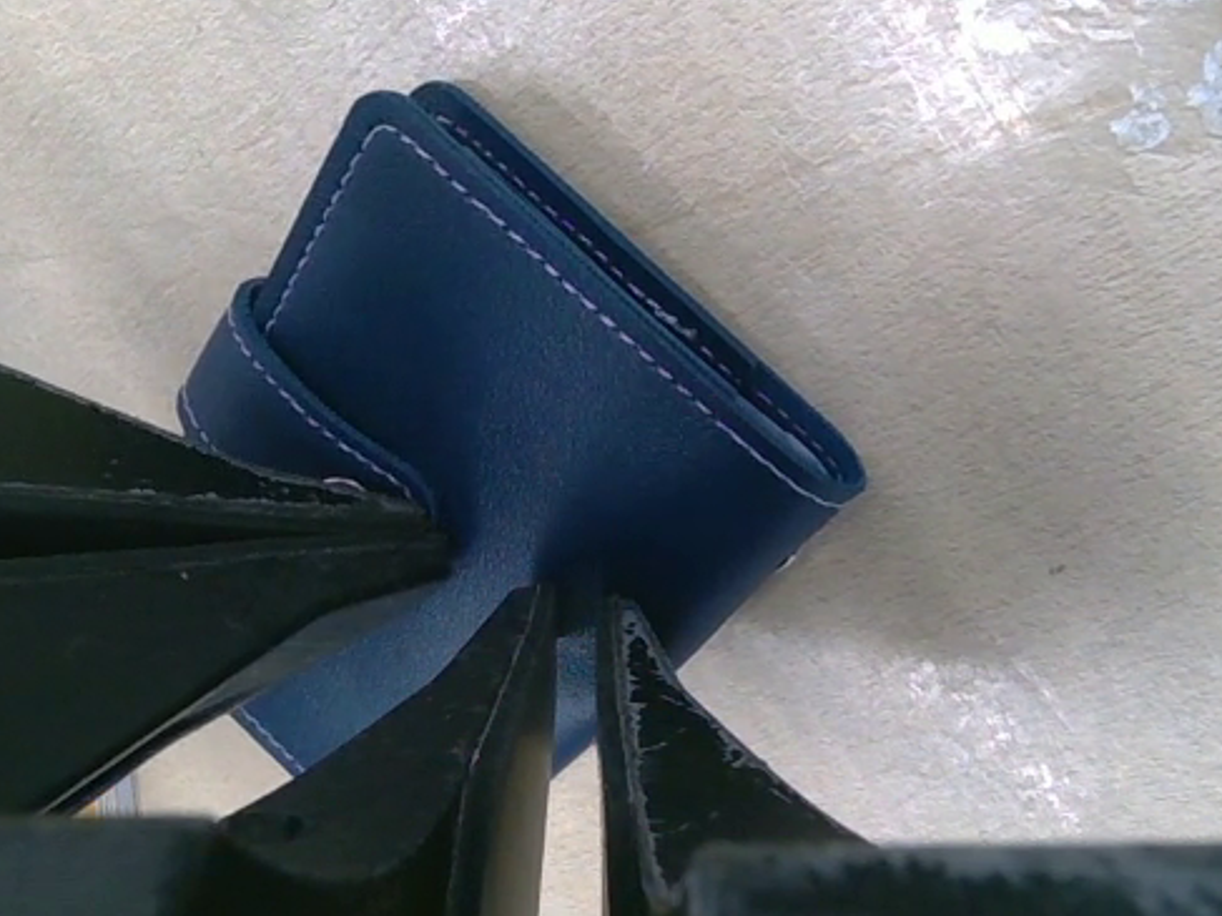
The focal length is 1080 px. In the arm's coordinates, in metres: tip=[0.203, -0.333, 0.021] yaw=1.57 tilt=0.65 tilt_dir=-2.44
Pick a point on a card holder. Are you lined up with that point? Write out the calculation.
Card holder: at (465, 360)
Where the gripper would land if lowered straight down: (616, 581)
Gap right in the image ≈ -0.015 m
Gap up in the image ≈ 0.036 m
Image right, in the arm's axes = (cos(yaw), sin(yaw)) = (cos(1.57), sin(1.57)) = (0.001, 1.000)
Image up, in the arm's axes = (-sin(yaw), cos(yaw)) = (-1.000, 0.001)
Move = gap right · image right + gap up · image up = -0.015 · (0.001, 1.000) + 0.036 · (-1.000, 0.001) = (-0.036, -0.015) m
New position = tip + move = (0.203, -0.333) + (-0.036, -0.015) = (0.167, -0.348) m
Distance to move = √((-0.036)² + (-0.015)²) = 0.039 m
Lined up (within 0.02 m)? 0.039 ≥ 0.02, so no
